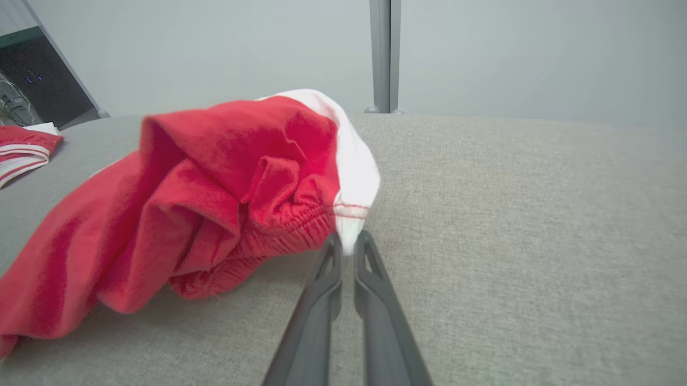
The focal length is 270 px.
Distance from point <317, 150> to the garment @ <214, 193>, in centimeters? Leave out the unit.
4.7
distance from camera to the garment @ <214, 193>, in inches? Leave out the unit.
4.0
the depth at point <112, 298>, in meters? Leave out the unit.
0.110
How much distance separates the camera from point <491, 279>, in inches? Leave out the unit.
5.5
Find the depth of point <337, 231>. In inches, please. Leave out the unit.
3.9
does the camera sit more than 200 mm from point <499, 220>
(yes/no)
No.
